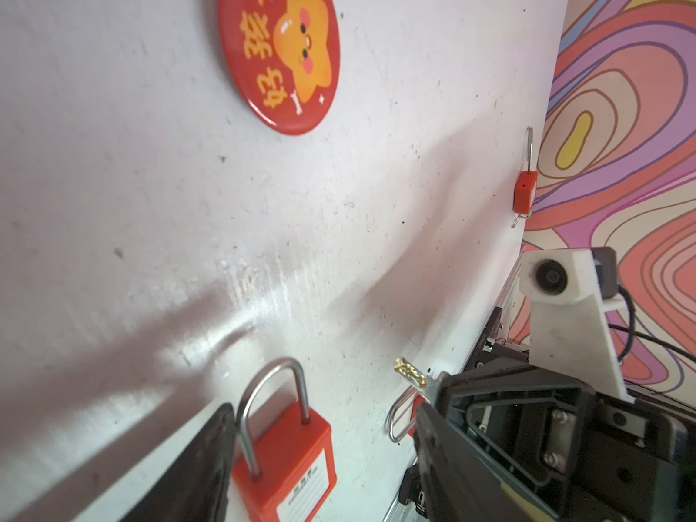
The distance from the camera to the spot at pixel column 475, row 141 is 0.258 metres.
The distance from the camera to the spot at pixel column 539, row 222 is 0.659 metres.
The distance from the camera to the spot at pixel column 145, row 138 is 0.066 metres.
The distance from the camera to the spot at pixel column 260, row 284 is 0.105 metres.
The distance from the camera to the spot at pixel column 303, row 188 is 0.111 metres.
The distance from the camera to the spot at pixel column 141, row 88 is 0.063 metres.
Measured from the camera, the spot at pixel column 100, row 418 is 0.072 metres away.
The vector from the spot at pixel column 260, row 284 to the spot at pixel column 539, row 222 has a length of 0.712 metres.
